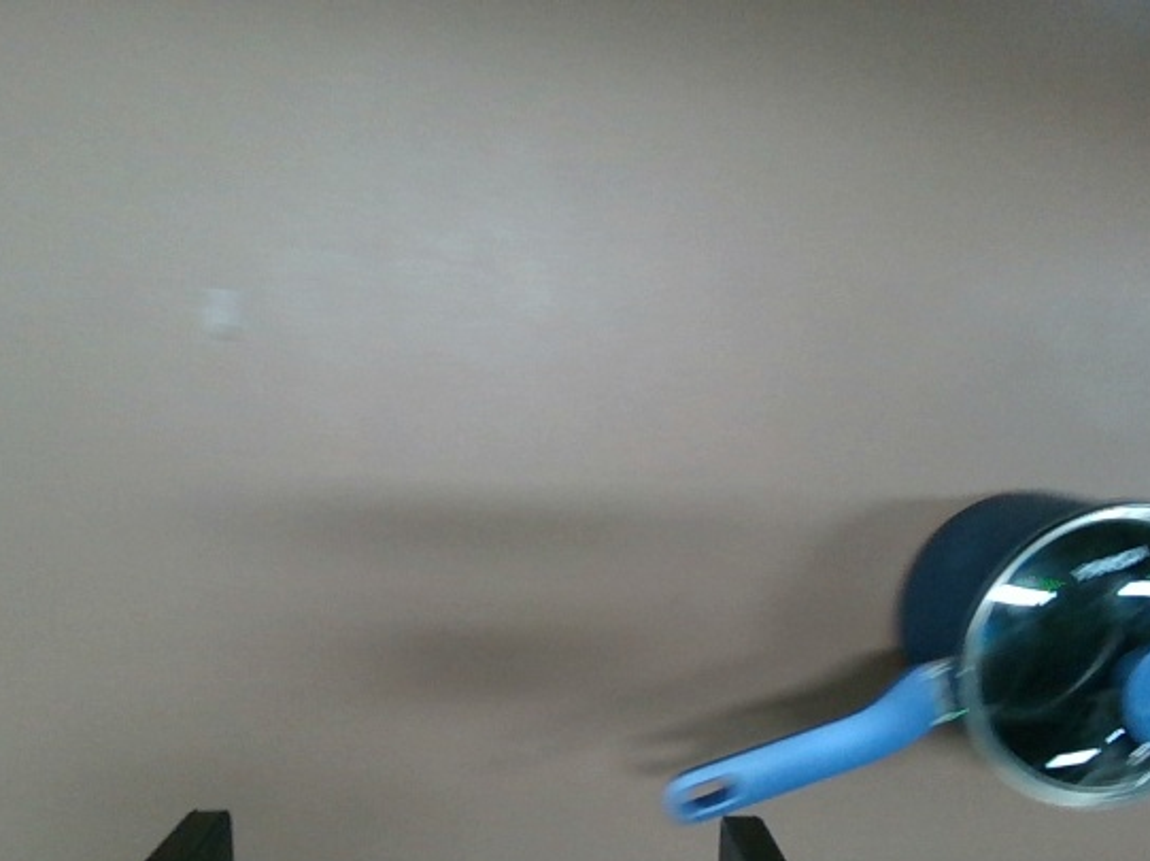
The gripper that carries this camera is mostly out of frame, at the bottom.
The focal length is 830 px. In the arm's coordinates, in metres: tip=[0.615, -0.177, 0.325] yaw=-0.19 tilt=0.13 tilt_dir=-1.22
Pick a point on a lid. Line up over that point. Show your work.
Lid: at (1080, 606)
Going straight down, the gripper lands at: (475, 511)
Error right in the picture ≈ 0.317 m
Error up in the picture ≈ -0.042 m
Picture right, in the arm's axes = (cos(yaw), sin(yaw)) = (cos(-0.19), sin(-0.19)) = (0.982, -0.189)
Picture up, in the arm's axes = (-sin(yaw), cos(yaw)) = (0.189, 0.982)
Move = error right × picture right + error up × picture up = 0.317 × (0.982, -0.189) + (-0.042) × (0.189, 0.982) = (0.303, -0.101) m
Target = tip + move = (0.615, -0.177) + (0.303, -0.101) = (0.918, -0.278) m
Distance to move = √(0.303² + (-0.101)²) = 0.319 m
Lined up before the move (within 0.02 m)? 0.319 ≥ 0.02, so no
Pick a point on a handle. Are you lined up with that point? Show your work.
Handle: at (759, 774)
Going straight down, the gripper lands at: (475, 511)
Error right in the picture ≈ 0.146 m
Error up in the picture ≈ -0.127 m
Picture right, in the arm's axes = (cos(yaw), sin(yaw)) = (cos(-0.19), sin(-0.19)) = (0.982, -0.189)
Picture up, in the arm's axes = (-sin(yaw), cos(yaw)) = (0.189, 0.982)
Move = error right × picture right + error up × picture up = 0.146 × (0.982, -0.189) + (-0.127) × (0.189, 0.982) = (0.119, -0.152) m
Target = tip + move = (0.615, -0.177) + (0.119, -0.152) = (0.734, -0.329) m
Distance to move = √(0.119² + (-0.152)²) = 0.193 m
Lined up (within 0.02 m)? 0.193 ≥ 0.02, so no
